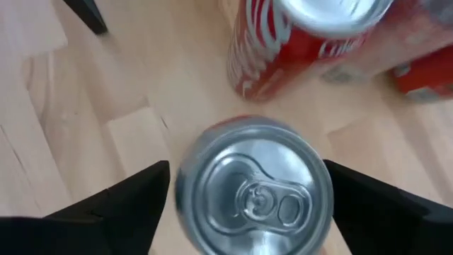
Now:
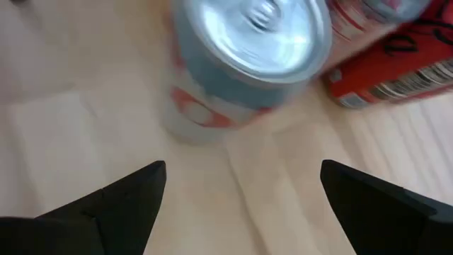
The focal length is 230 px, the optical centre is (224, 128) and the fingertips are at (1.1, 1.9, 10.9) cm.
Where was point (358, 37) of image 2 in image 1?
[430, 42]
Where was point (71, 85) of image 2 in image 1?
[145, 101]
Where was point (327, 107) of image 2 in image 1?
[391, 102]
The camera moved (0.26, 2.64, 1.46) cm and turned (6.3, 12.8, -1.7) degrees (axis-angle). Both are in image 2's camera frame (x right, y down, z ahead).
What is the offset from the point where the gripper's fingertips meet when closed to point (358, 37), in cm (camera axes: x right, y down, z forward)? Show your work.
In image 1: (430, 42)
Lens distortion: small
With the camera's turn undone = (430, 42) rotated by (-6.3, -12.8, 1.7) degrees = (349, 84)
Disparity in y = 84 - 37 = 47 px
Pixels from centre = 84 - 128 = -44 px
Depth = (focal length × move down - pixels from centre × move ahead) / disparity = (230 × 2.64 - (-44) × 1.46) / 47 = (607.2 - (-64.24)) / 47 = 671.44 / 47 = 14.3 cm
Right of the camera = (x - centre x) × depth / focal length = (358 - 224) × 14.3 / 230 = 8.3 cm
Down from the camera = (y - centre y) × depth / focal length = (37 - 128) × 14.3 / 230 = -5.7 cm
Offset = (right, down, depth) - fingertips = (8.3, -5.7, 14.3) - (1.1, 1.9, 10.9) = (7.2, -7.6, 3.4) cm
Between the fingers? no
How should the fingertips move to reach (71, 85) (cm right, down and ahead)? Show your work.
In image 1: (145, 101)
Lens distortion: small
With the camera's turn undone = (145, 101) rotated by (-6.3, -12.8, 1.7) degrees = (83, 122)
Disparity in y = 122 - 85 = 37 px
Pixels from centre = 122 - 128 = -6 px
Depth = (focal length × move down - pixels from centre × move ahead) / disparity = (230 × 2.64 - (-6) × 1.46) / 37 = (607.2 - (-8.76)) / 37 = 615.96 / 37 = 16.6 cm
Right of the camera ≈ -11.2 cm
Down from the camera ≈ -3.1 cm
Offset = (right, down, depth) - fingertips = (-11.2, -3.1, 16.6) - (1.1, 1.9, 10.9) = (-12.3, -5.0, 5.7) cm
Between the fingers? no
